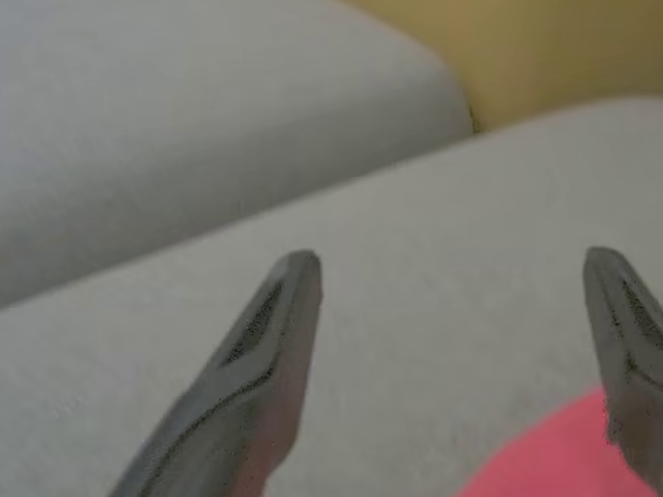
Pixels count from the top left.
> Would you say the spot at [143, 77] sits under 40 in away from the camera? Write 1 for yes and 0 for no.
1
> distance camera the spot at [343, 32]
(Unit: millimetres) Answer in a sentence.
The depth of the spot at [343, 32] is 713 mm.
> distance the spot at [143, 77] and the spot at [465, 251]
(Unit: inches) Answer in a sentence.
In the real scene, the spot at [143, 77] and the spot at [465, 251] are separated by 13.5 in, point to point.
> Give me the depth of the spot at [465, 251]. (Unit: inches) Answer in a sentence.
The camera sees the spot at [465, 251] at a depth of 14.7 in.
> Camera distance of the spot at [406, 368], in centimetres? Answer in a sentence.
The z-distance from the camera to the spot at [406, 368] is 29.8 cm.
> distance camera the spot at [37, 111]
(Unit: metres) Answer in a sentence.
Looking through the camera, the spot at [37, 111] is about 0.536 m away.
